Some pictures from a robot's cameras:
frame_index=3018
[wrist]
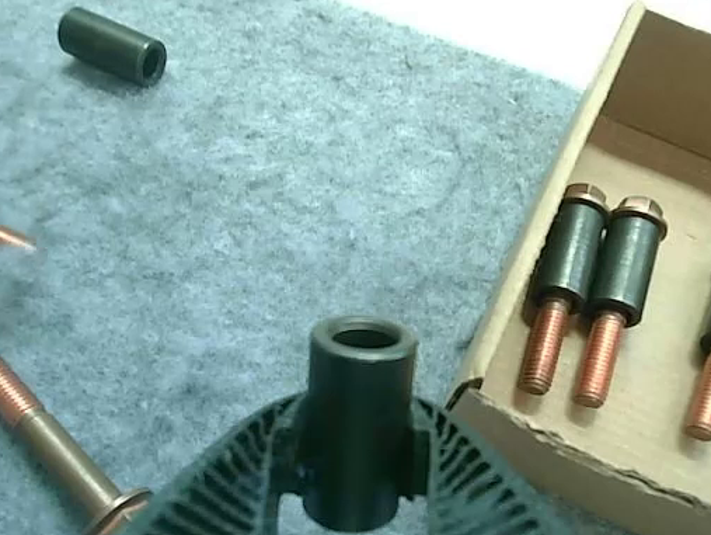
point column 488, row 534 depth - 8.5 cm
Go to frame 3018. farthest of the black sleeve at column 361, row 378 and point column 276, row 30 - Point column 276, row 30
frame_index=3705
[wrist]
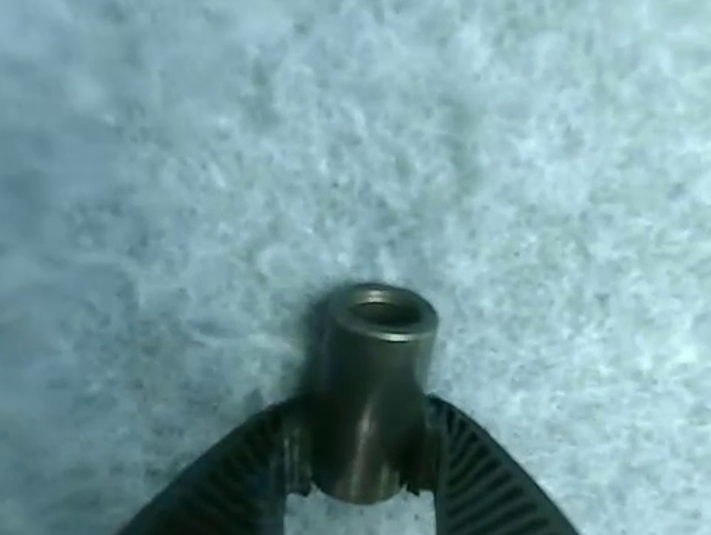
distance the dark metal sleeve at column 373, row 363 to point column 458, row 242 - 2.6 cm
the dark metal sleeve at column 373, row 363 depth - 9.9 cm
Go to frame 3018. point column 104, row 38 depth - 23.7 cm
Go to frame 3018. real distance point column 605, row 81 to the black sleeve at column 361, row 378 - 13.5 cm
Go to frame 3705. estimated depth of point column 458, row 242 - 10.7 cm
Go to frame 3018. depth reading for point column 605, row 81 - 19.0 cm
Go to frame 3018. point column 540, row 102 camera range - 25.8 cm
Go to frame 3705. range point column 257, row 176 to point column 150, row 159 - 1.7 cm
